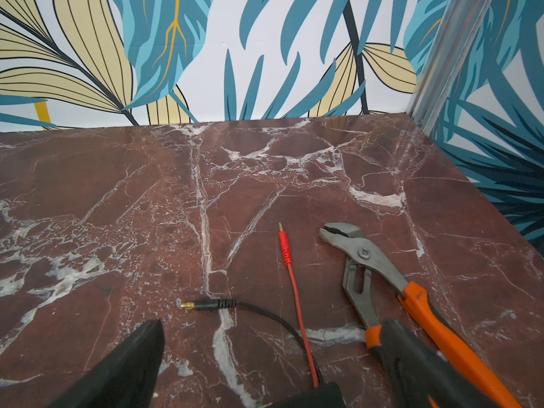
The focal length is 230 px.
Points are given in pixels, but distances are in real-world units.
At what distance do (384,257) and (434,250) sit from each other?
0.063m

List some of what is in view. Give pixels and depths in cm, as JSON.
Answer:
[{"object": "black lead", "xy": [210, 305], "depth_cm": 19.1}, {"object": "red lead", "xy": [285, 247], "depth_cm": 22.7}]

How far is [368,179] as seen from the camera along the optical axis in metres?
0.302

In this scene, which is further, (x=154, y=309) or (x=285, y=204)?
(x=285, y=204)

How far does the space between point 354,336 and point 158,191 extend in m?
0.260

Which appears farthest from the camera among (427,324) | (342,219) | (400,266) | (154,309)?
(342,219)

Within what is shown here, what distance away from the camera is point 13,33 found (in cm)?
32.6

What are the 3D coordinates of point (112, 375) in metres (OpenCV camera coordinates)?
(-0.047, 0.047, 0.067)

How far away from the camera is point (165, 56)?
362mm

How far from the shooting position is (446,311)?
0.194 metres

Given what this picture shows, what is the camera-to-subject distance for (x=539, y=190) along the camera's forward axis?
0.272 m

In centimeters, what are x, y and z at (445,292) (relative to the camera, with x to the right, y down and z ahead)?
(15.3, 7.2, 20.4)

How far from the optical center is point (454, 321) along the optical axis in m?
0.189

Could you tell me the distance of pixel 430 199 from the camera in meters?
0.278

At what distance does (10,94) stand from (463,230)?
0.686m

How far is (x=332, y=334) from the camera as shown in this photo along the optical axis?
0.182 meters

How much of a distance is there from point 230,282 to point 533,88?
0.402 meters

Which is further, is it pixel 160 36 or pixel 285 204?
pixel 160 36
